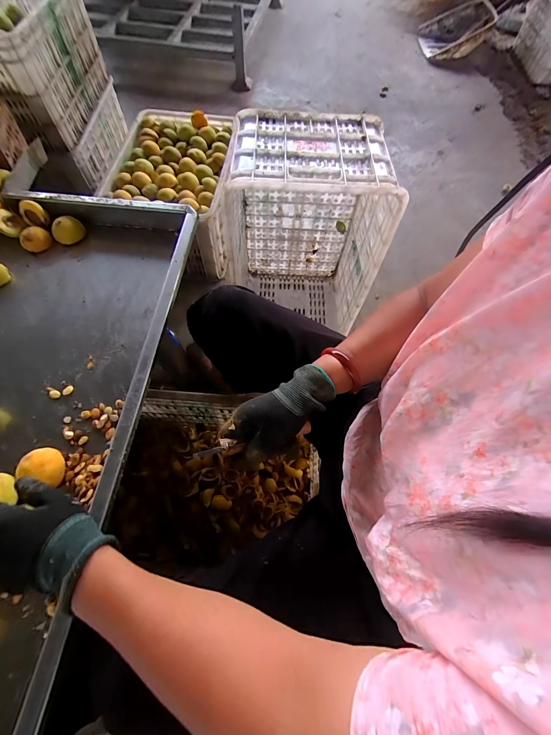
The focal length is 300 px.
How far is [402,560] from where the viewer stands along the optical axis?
0.251 m

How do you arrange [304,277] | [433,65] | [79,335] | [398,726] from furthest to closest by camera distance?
[433,65] → [304,277] → [79,335] → [398,726]

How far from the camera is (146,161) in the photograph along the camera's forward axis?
97.2cm

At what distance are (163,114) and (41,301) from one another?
2.810 ft

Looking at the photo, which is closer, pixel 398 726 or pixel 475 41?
pixel 398 726

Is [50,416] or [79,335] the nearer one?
[50,416]

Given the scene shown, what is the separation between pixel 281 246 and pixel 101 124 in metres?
0.836

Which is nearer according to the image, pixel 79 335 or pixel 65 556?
pixel 65 556

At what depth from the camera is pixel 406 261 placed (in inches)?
43.82

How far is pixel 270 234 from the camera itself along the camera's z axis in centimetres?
94.0

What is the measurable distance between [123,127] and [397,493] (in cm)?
151.9

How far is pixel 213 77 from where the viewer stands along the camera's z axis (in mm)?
1703

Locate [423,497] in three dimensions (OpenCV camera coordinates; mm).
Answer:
(116, 102, 239)

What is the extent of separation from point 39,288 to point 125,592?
0.596 meters

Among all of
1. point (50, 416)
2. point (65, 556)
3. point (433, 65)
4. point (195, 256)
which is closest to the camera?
point (65, 556)

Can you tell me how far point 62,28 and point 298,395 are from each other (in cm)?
138.5

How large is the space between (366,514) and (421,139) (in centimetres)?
180.3

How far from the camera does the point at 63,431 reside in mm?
461

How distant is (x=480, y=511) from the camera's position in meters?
0.192

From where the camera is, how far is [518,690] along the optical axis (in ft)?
0.421

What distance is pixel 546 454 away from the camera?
0.180 m

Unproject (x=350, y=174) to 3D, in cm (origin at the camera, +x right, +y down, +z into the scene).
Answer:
(14.5, -37.1, 58.5)

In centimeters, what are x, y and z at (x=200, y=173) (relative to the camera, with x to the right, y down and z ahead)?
(-23.3, -60.5, 95.0)
